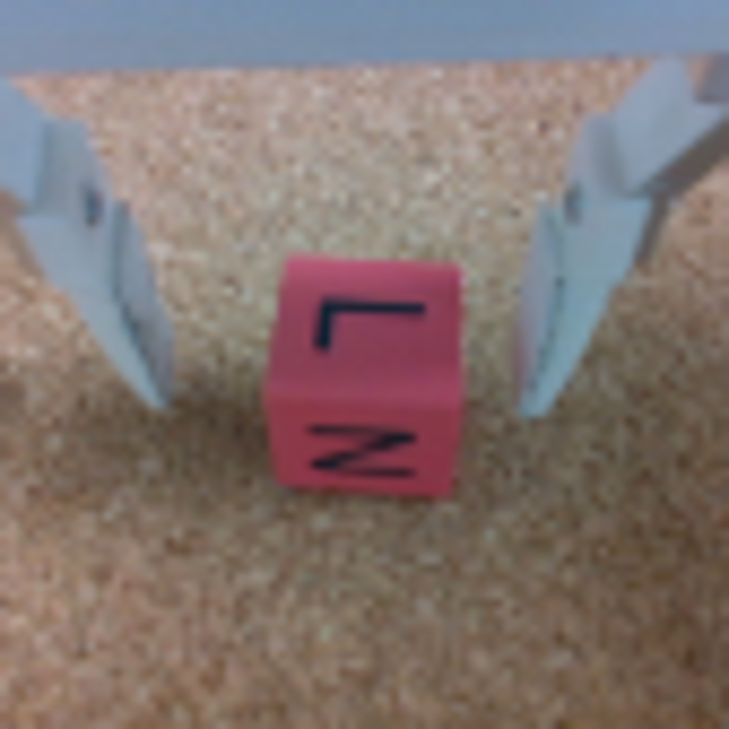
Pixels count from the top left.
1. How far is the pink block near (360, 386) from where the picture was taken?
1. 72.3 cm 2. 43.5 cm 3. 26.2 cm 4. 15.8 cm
4
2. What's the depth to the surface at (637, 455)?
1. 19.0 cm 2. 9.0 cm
1
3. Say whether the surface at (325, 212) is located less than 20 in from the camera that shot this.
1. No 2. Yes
2
